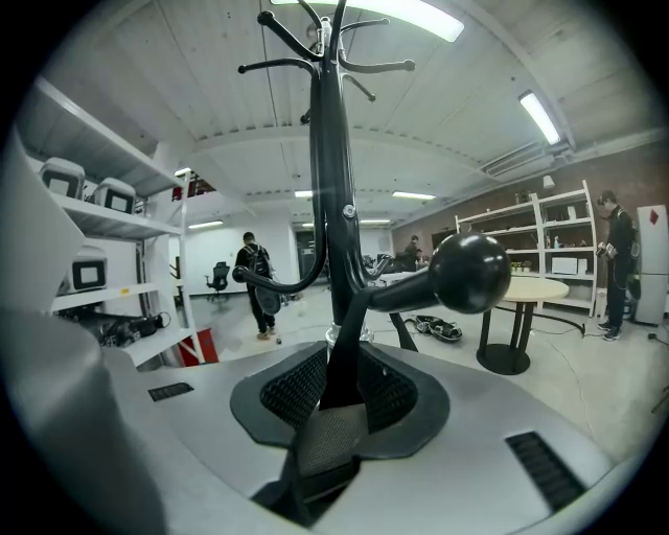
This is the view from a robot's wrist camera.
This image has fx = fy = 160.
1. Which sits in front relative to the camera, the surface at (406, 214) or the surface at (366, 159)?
The surface at (366, 159).
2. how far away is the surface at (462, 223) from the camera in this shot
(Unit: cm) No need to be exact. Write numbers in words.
Three hundred twenty-three centimetres.
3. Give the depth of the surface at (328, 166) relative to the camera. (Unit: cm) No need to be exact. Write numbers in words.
Thirteen centimetres.
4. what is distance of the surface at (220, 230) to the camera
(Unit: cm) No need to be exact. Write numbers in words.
Four hundred seven centimetres.
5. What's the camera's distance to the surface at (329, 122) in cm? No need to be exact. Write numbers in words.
Twelve centimetres.
